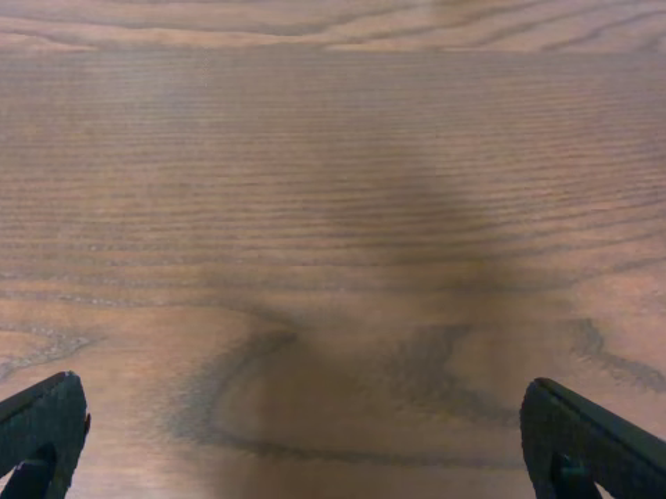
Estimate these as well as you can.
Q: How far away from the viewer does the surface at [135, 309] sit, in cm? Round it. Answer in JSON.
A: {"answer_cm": 19}
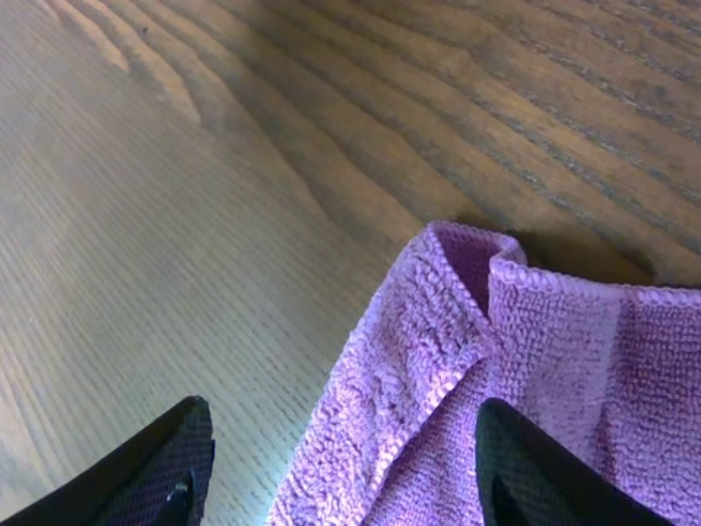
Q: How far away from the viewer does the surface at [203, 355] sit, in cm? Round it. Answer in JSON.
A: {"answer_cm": 18}
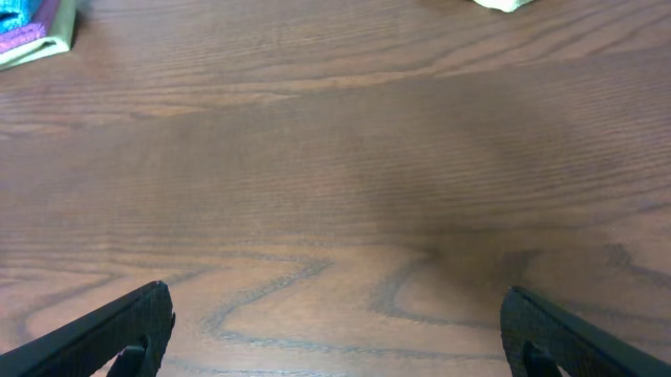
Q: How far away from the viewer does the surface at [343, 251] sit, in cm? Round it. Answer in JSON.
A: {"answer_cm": 28}
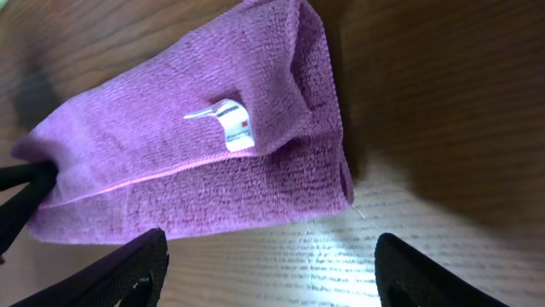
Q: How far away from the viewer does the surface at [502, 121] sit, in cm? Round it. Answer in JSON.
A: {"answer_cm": 10}
